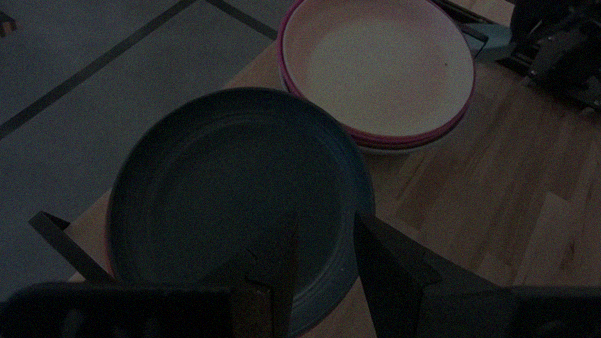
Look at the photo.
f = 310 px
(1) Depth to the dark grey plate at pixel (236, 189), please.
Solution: 0.247m
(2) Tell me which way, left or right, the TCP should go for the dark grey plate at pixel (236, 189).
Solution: left
